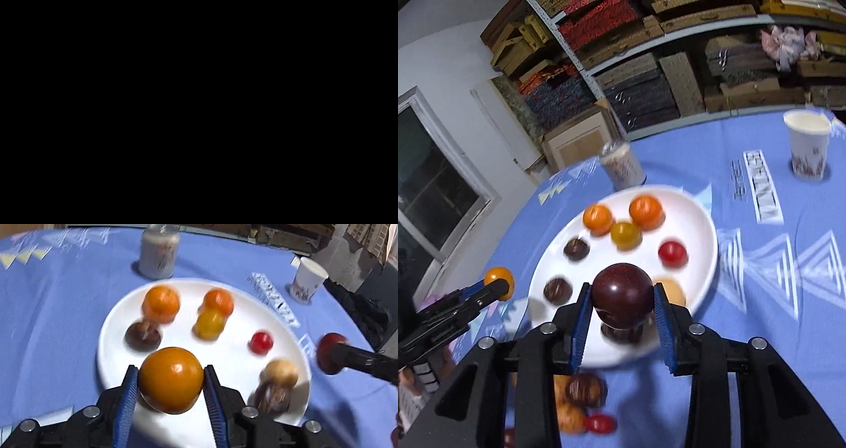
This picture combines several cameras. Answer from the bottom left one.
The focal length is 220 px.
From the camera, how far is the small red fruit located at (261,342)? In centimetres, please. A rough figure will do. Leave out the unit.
27
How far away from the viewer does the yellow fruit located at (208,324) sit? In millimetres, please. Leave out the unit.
267
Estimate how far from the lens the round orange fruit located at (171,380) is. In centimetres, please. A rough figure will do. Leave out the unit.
11
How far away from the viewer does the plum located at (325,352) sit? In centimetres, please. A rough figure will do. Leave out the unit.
16
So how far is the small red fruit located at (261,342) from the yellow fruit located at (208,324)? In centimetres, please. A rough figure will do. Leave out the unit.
8
